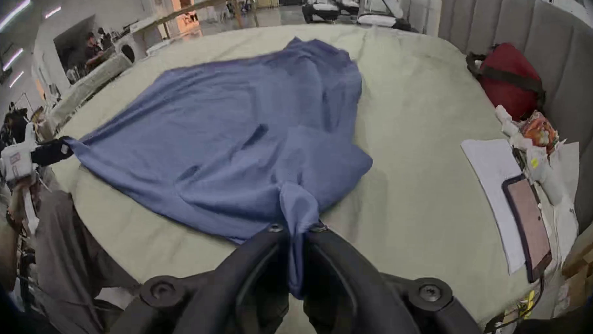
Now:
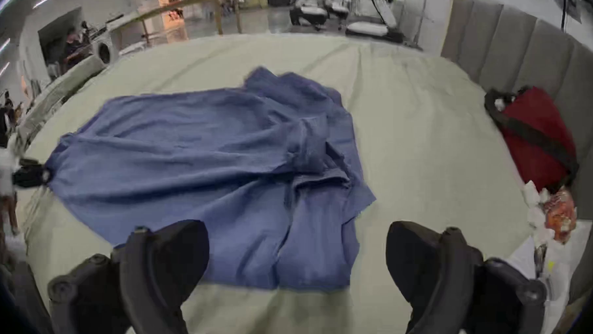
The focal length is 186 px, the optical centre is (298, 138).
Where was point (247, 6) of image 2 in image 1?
[259, 7]
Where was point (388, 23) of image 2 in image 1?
[396, 15]
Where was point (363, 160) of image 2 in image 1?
[364, 79]
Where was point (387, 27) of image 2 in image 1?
[395, 19]
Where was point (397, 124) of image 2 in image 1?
[388, 67]
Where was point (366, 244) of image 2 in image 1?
[368, 108]
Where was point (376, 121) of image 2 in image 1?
[373, 65]
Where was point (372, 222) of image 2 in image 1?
[371, 100]
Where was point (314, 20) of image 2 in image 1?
[326, 16]
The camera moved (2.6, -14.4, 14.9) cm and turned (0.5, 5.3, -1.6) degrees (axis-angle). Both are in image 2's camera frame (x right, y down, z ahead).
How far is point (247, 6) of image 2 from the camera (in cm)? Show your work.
Same point in image 1: (259, 7)
Lens distortion: too large to triangulate
Estimated depth ~ 616.5 cm
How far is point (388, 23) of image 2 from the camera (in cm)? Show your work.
Same point in image 1: (396, 15)
Lens distortion: too large to triangulate
Estimated depth ~ 179.1 cm
